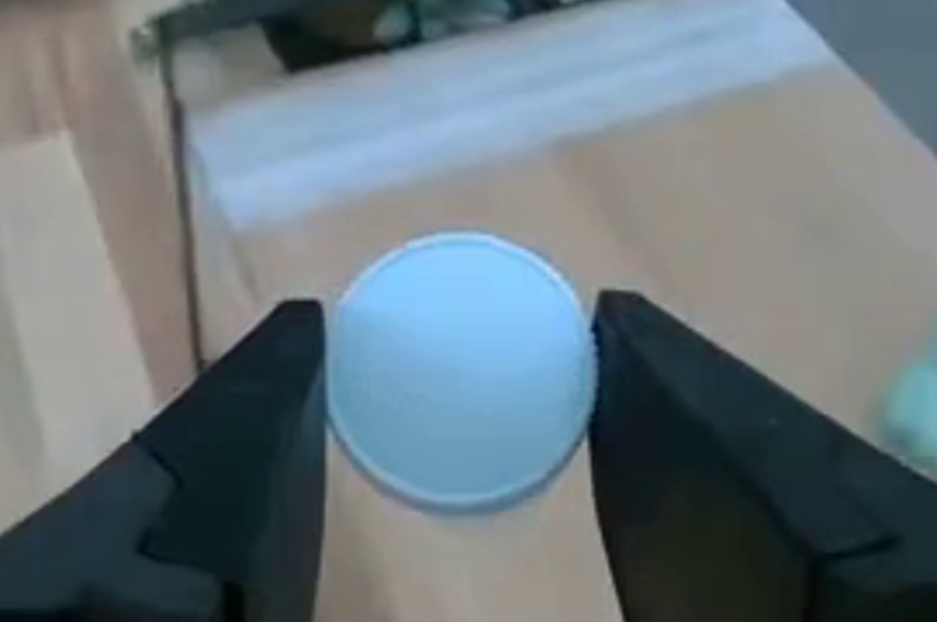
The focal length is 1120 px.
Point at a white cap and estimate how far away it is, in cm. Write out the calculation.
Location: (458, 340)
Endpoints: (459, 233), (459, 509)
Span in pixels = 509 − 233 = 276 px
True span ≈ 2.6 cm
Distance from the camera = focal length × true span ÷ span in pixels = 1120 × 2.6 ÷ 276 = 10.6 cm
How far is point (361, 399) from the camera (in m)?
0.106
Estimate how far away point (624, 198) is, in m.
0.300
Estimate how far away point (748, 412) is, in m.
0.079
